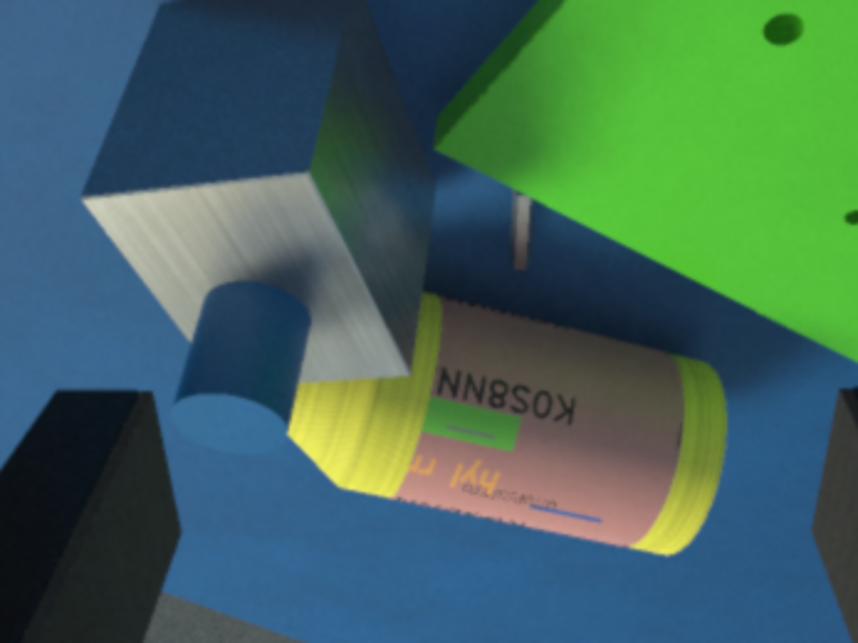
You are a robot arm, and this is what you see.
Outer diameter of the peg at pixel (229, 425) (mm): 27
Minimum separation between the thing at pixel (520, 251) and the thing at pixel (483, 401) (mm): 17
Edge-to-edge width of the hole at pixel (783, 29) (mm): 10
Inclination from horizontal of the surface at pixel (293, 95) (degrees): 90
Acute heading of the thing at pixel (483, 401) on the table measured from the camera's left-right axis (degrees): 15
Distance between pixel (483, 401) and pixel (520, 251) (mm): 49
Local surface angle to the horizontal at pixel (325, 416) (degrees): 43
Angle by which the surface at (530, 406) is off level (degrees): 66
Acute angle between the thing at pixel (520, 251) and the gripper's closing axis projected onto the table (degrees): 89
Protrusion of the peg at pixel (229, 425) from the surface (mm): 31
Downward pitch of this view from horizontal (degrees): 35
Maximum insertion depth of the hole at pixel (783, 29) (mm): 6
